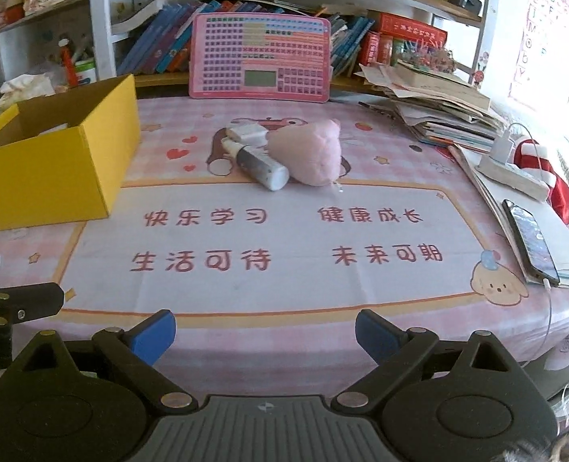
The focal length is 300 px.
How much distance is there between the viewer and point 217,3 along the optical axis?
1.815 feet

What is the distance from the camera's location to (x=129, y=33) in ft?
1.916

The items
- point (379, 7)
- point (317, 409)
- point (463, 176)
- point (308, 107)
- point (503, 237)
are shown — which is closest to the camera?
point (317, 409)

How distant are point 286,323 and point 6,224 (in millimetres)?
369

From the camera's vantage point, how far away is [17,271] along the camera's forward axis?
22.9 cm

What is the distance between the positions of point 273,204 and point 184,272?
0.445ft

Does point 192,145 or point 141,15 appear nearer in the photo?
point 192,145

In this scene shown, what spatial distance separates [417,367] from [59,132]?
1.054 feet

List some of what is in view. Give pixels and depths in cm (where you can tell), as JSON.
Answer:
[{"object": "small white box", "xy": [248, 133], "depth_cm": 42.5}, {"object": "phone", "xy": [531, 239]}, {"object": "pink plush toy", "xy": [314, 157], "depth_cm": 34.1}, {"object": "pink keyboard toy", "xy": [260, 59], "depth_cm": 59.5}, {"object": "grey spray bottle", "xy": [260, 163], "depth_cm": 35.8}, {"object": "charger", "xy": [511, 171], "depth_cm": 43.7}]

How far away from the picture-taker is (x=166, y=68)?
646 millimetres

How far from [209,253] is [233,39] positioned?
540 mm

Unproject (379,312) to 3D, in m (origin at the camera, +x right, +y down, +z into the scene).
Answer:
(0.086, 0.072, 0.254)

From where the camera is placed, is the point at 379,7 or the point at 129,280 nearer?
the point at 129,280

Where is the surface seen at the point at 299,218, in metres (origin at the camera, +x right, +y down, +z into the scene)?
(0.017, -0.013, 0.335)

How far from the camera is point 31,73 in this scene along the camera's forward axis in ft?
1.647

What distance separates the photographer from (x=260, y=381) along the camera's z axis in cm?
19.9

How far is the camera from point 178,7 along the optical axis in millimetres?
548

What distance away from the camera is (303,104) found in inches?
24.41
